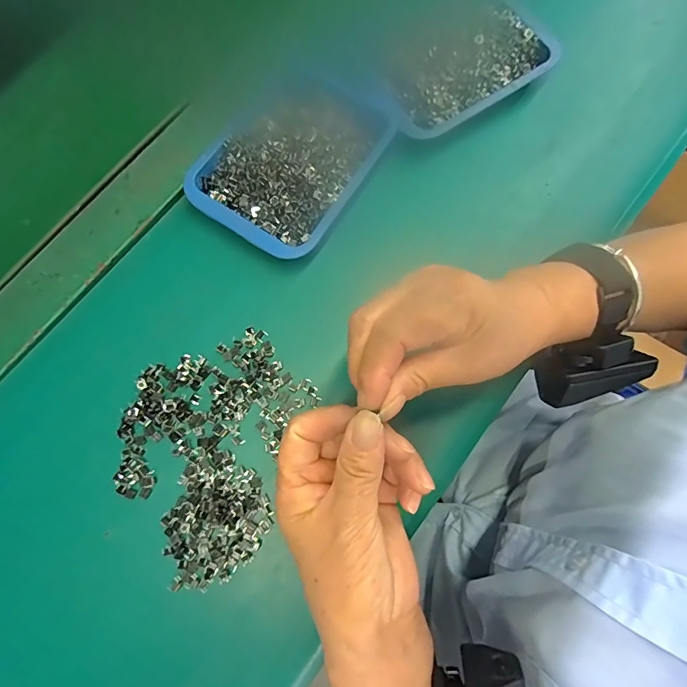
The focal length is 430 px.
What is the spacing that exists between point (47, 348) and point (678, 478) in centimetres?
41.3

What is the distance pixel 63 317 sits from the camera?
32.7 cm

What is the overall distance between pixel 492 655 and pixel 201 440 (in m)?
0.216

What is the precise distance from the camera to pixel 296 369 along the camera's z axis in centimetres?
37.1

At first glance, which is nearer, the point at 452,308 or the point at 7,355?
the point at 452,308

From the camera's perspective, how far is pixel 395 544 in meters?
0.233

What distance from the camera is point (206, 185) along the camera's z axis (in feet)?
1.119

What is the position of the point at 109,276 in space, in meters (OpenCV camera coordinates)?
(-0.185, -0.053, 0.340)

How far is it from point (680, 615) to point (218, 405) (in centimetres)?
26.9

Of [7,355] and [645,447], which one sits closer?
[645,447]

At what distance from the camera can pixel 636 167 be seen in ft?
1.178

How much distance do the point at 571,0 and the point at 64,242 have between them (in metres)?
0.870

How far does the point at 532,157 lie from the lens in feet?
1.171

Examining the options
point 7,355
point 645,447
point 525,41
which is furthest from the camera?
point 525,41

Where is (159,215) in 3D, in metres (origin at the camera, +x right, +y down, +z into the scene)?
(-0.150, -0.104, 0.348)

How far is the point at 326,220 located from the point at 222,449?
0.186 m

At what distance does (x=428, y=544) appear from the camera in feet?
1.366

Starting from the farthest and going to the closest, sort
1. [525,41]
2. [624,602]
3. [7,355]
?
1. [525,41]
2. [7,355]
3. [624,602]

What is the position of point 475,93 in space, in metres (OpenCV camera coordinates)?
(0.107, -0.201, 0.345)

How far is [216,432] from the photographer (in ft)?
1.006

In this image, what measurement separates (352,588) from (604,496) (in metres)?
0.152

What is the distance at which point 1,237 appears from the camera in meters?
0.354
